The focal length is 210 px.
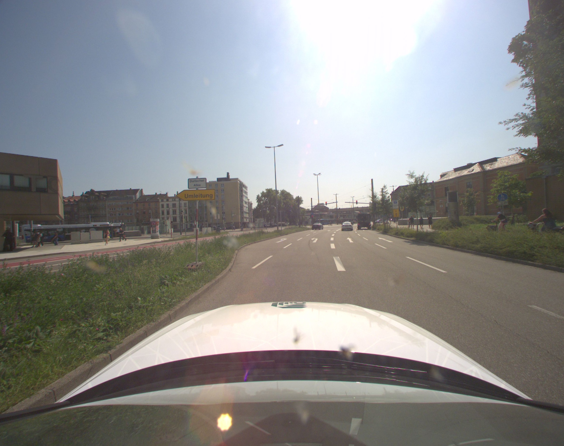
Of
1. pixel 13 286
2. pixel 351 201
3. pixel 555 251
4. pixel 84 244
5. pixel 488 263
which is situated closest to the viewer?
pixel 13 286

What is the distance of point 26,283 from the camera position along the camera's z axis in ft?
13.4

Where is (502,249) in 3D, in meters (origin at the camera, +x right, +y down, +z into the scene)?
(7.98, 1.02, 7.76)

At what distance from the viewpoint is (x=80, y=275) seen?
4.78m

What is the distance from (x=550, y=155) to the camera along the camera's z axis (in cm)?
611

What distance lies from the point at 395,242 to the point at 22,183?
29223mm

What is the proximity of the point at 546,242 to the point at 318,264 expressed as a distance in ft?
24.5

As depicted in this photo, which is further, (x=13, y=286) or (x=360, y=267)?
(x=360, y=267)

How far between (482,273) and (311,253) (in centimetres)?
628

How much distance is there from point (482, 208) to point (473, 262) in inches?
2151

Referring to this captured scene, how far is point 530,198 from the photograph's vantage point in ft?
59.1

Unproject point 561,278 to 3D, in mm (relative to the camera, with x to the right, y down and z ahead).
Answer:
(6917, 1407, 5294)

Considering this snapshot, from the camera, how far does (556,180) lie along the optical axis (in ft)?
19.2

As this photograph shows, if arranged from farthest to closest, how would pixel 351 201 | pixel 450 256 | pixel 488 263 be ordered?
pixel 351 201 > pixel 450 256 > pixel 488 263

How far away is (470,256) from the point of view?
28.4 feet

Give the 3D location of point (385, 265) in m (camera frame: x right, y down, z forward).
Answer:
(3.47, 1.50, 7.37)

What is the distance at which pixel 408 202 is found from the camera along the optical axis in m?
16.9

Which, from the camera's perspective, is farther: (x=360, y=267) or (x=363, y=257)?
(x=363, y=257)

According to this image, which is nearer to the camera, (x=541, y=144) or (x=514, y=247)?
(x=541, y=144)

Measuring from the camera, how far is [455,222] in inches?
899

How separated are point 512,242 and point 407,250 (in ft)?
12.5

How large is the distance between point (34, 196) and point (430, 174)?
3174cm

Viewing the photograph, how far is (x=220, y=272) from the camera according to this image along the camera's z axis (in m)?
6.05
